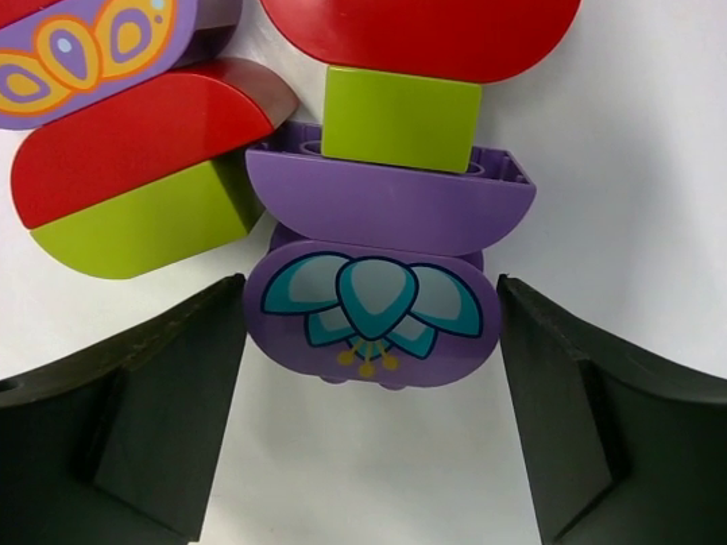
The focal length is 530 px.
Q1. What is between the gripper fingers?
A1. a purple toy brick with a teal flower-like design

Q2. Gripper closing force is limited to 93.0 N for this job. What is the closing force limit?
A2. 93.0 N

Q3. which way to nudge the arm for the purple butterfly brick at [74, 45], left or right
A3. That's left.

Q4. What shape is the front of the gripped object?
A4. a rounded oval

Q5. How far forward until the jaws are level with the purple butterfly brick at [74, 45]?
A5. Approx. 1.1 centimeters.

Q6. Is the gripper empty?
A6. no

Q7. Give the straight-line distance between the yellow-green brick at [399, 119] and the tool tip.
A7. 5.9 centimeters, roughly.

